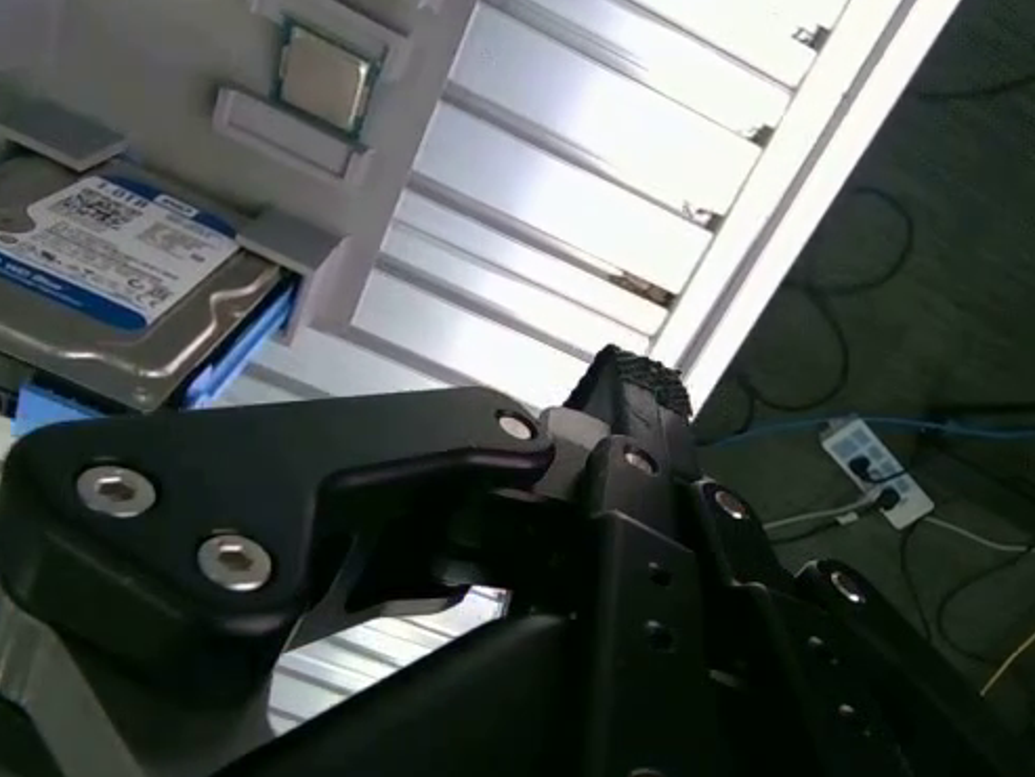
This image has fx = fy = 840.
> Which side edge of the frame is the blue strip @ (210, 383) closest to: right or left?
left
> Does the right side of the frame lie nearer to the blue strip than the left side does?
no
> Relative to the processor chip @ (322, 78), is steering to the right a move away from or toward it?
away from
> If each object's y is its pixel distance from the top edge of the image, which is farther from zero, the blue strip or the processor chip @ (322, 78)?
the blue strip
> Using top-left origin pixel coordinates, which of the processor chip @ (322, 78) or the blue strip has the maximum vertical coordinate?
the blue strip
